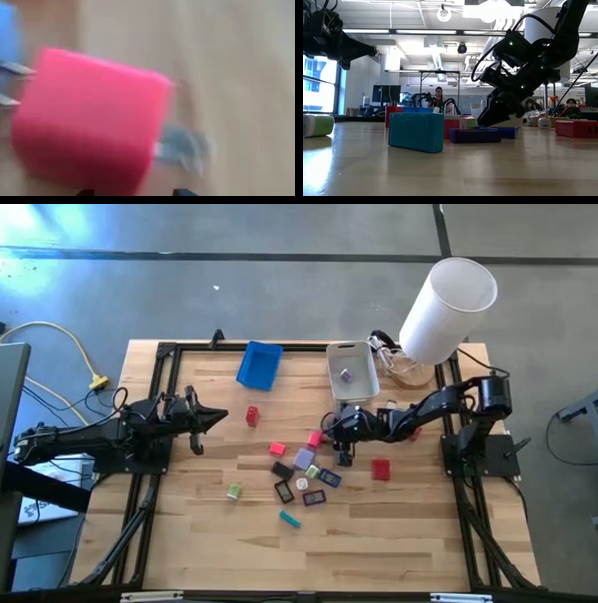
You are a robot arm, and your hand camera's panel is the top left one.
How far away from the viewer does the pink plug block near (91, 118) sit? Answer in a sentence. It's roughly 0.096 m from the lens.
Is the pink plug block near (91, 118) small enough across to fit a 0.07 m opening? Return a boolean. True
